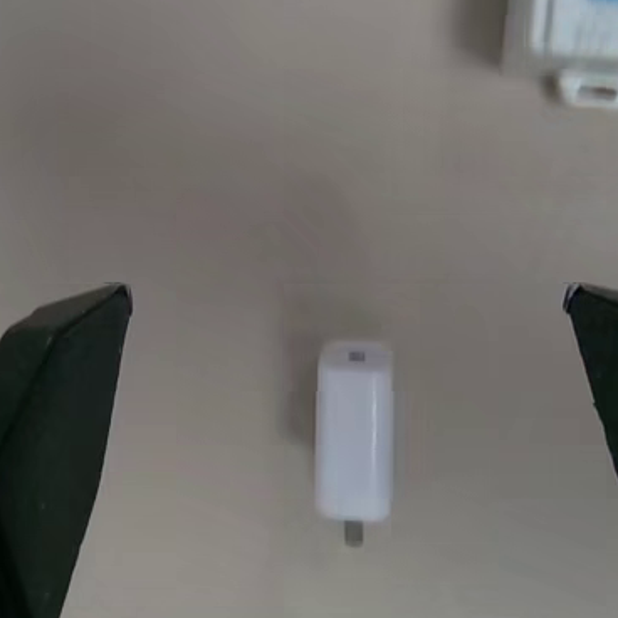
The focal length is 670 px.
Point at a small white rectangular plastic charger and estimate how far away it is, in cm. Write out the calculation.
Position in the image: (355, 427)
Edges: (314, 443), (393, 443)
Size in the image = 393 - 314 = 79 px
Physical size ≈ 2.2 cm
Depth = focal length · physical size / size in the image = 670 · 2.2 / 79 = 18.7 cm
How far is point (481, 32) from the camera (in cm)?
19.5
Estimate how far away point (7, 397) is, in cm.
6.6
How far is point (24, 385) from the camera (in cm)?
6.7
